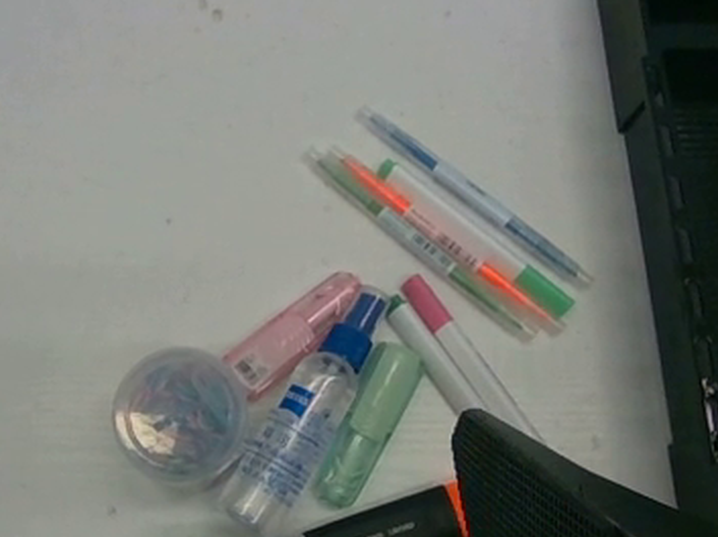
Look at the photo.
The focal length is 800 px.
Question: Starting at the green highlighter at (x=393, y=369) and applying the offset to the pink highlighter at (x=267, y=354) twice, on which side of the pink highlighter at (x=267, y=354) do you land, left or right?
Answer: Left.

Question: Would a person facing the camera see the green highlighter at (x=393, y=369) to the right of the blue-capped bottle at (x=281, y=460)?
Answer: No.

